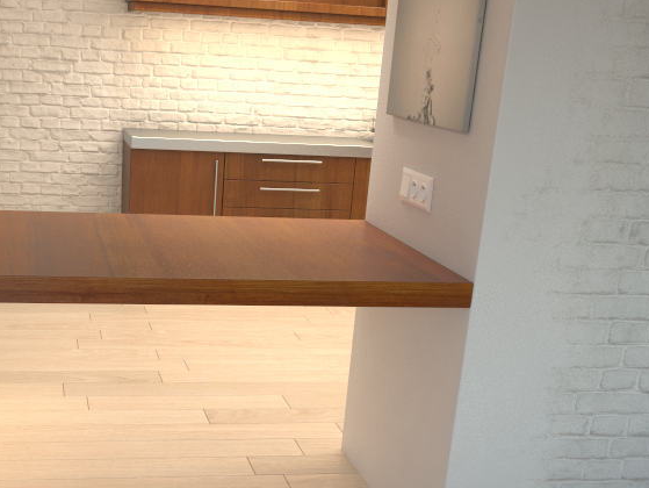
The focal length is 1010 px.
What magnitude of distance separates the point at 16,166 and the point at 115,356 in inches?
93.9

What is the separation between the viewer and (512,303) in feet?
9.70

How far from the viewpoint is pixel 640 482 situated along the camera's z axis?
3.21 meters

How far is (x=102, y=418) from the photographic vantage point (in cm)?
410

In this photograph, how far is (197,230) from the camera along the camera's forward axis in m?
3.38

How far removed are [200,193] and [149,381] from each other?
2.19 m

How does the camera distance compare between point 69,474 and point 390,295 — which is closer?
point 390,295

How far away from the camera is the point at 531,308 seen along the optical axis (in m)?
2.98

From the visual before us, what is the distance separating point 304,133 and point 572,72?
4530 millimetres

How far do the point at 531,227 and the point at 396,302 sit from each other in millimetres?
428

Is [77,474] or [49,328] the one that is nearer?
[77,474]

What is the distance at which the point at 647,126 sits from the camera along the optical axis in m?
2.95

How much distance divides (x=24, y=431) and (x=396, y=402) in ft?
4.95

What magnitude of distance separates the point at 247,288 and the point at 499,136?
786mm

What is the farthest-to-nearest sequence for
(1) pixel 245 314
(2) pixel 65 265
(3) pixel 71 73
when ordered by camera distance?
1. (3) pixel 71 73
2. (1) pixel 245 314
3. (2) pixel 65 265

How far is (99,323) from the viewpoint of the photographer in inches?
216

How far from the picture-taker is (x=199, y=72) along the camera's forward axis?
7029 millimetres

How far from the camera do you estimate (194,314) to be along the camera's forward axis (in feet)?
19.2

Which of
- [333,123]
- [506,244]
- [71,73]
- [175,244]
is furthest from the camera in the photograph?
[333,123]

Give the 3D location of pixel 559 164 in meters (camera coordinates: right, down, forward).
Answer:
(0.63, -0.21, 2.91)

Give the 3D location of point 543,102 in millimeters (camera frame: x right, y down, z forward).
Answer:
(576, -364, 2858)

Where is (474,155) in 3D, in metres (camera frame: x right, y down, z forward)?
(0.41, -0.24, 2.96)

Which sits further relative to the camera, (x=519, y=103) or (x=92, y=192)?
(x=92, y=192)
